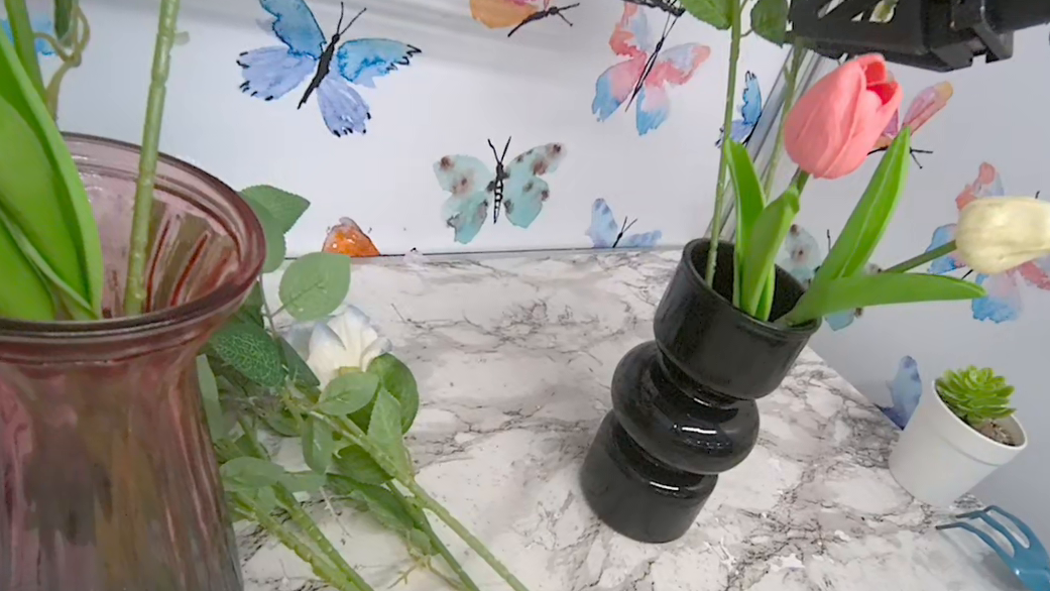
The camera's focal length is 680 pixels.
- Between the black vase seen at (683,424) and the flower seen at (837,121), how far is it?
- 20.5 cm
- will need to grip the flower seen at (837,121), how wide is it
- 3.2 cm
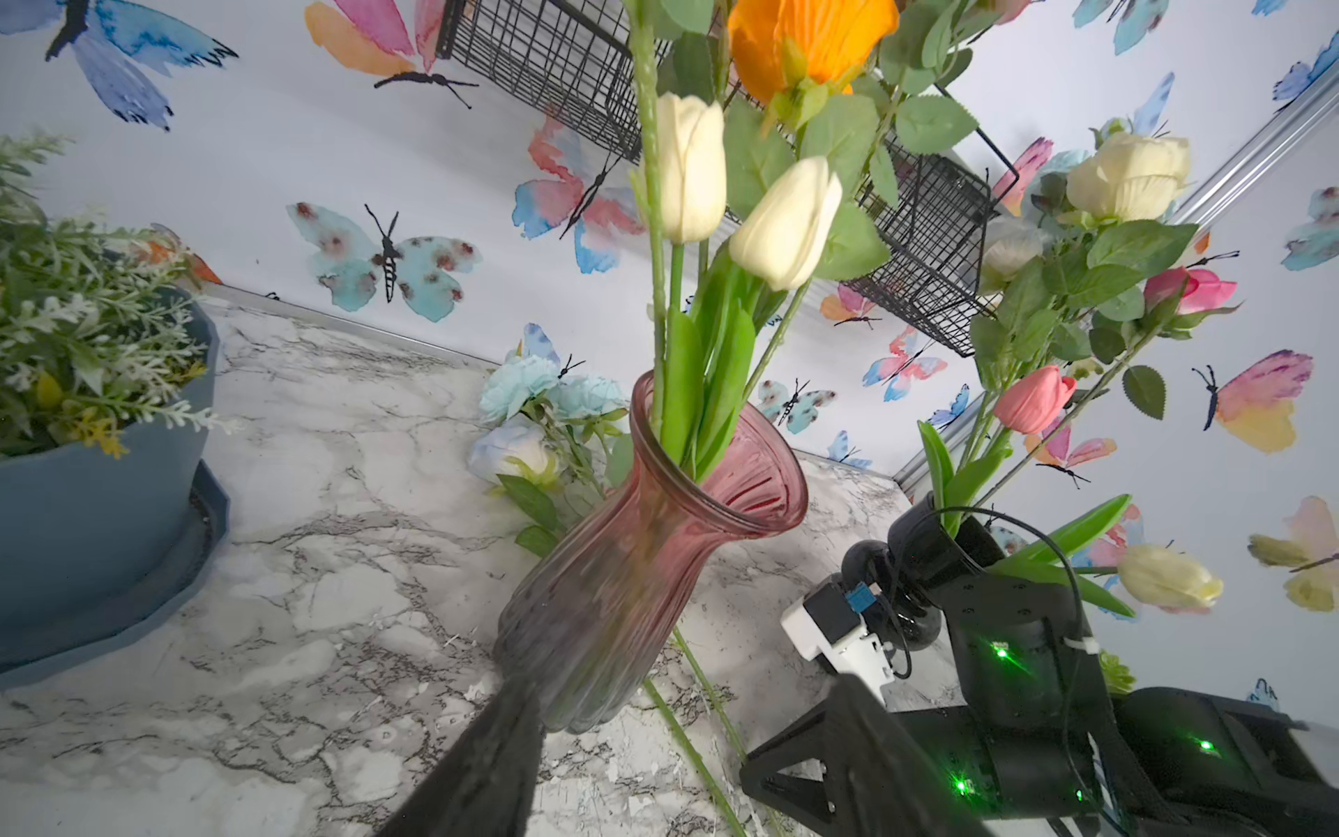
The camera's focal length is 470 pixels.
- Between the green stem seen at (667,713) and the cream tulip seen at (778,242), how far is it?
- 31.8 cm
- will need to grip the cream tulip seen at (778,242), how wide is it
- 2.7 cm
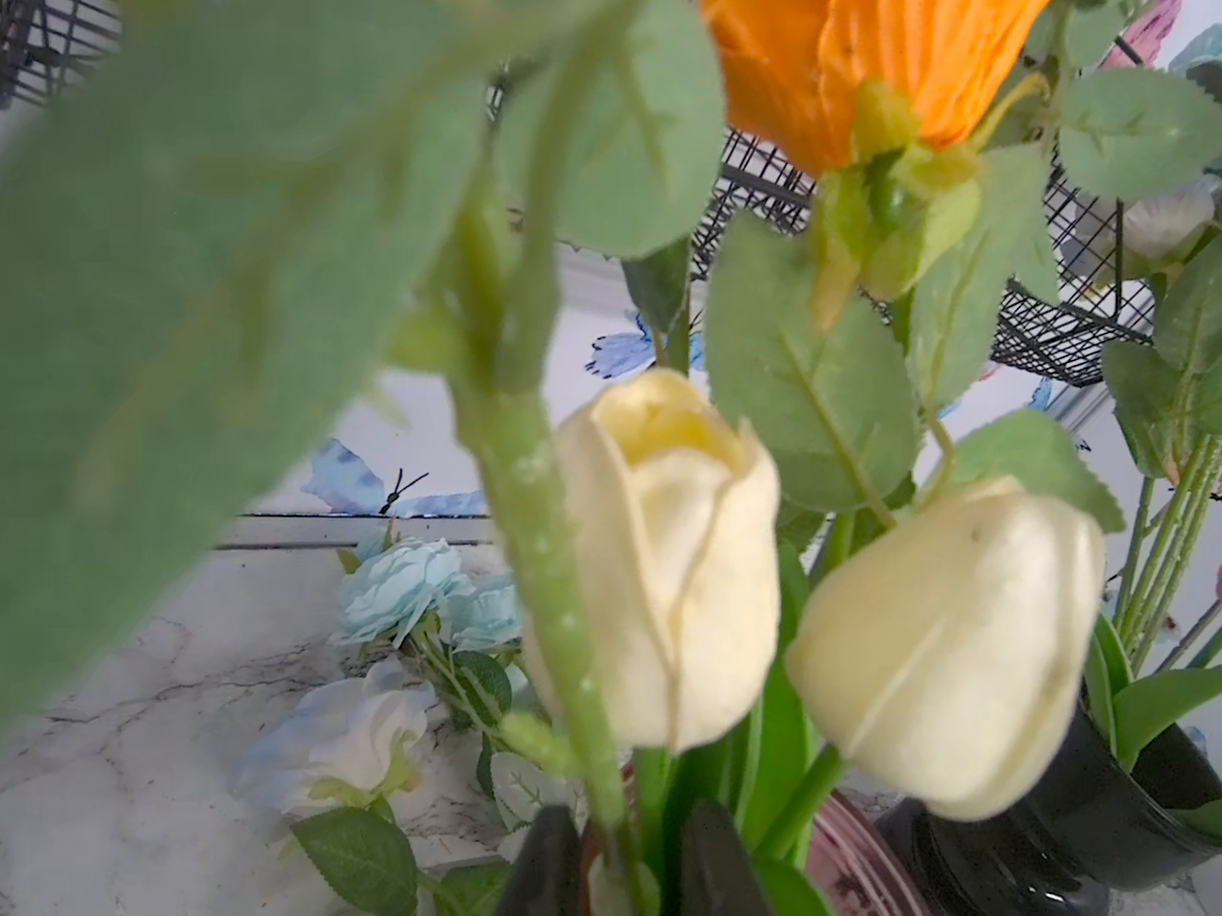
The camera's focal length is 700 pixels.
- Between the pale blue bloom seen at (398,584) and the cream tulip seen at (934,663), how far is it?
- 30.6 cm
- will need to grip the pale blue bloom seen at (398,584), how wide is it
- 3.8 cm
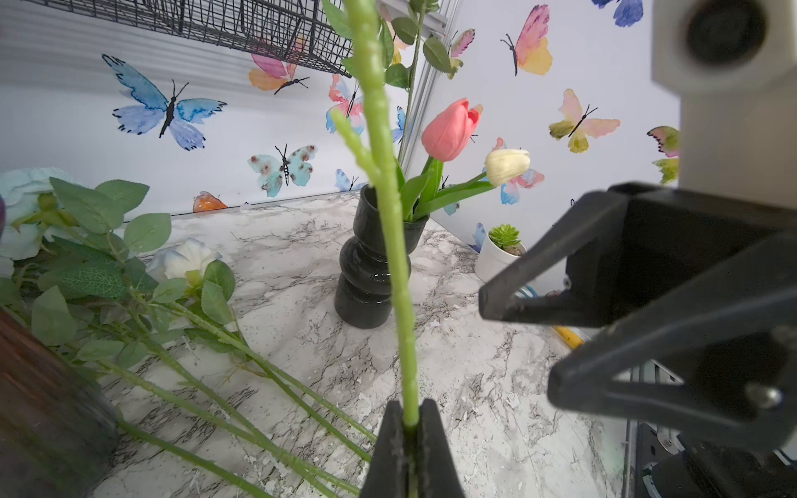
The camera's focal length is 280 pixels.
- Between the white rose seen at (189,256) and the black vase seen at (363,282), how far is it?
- 21.3 cm
